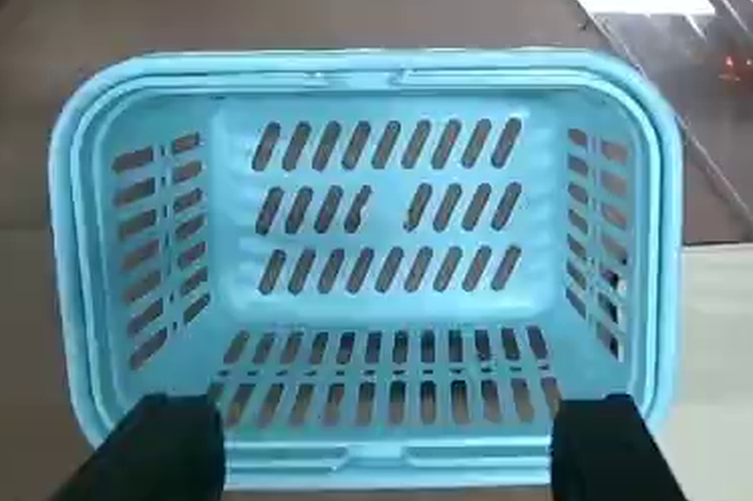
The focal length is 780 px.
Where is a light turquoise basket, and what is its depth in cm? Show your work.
Pixel: (373, 463)
Edges: (55, 272), (679, 267)
Apparent span = sqrt((679 - 55)^2 + (272 - 267)^2) = 624 px
Physical span: about 32.1 cm
Depth = focal length * physical span / apparent span = 780 * 32.1 / 624 = 40.1 cm
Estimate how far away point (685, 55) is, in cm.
56.2
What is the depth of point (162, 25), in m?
0.56
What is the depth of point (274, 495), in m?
0.61
